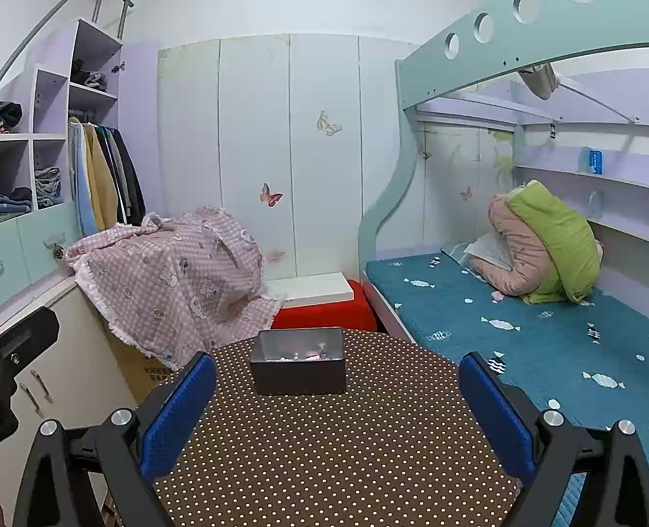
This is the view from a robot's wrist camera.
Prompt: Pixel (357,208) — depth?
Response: About 172 centimeters

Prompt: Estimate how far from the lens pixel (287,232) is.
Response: About 171 centimeters

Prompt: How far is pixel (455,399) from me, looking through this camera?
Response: About 39 centimeters

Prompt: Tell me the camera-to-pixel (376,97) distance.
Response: About 153 centimeters

